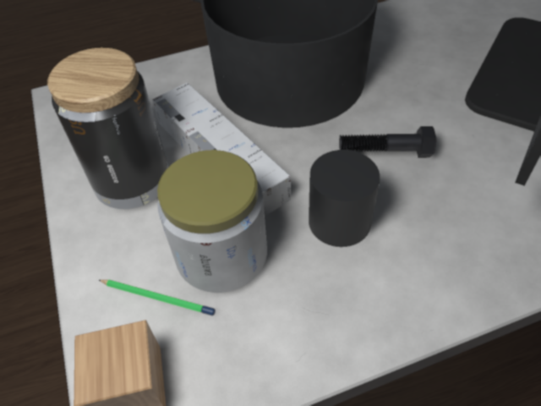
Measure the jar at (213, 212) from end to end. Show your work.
Physical span ≈ 12.8 cm
Edge pixels: (193, 152), (238, 288)
Apparent span = √((238 − 193)² + (288 − 152)²) = 143 px
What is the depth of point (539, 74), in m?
0.63
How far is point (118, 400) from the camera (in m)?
0.37
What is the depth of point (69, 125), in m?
0.45
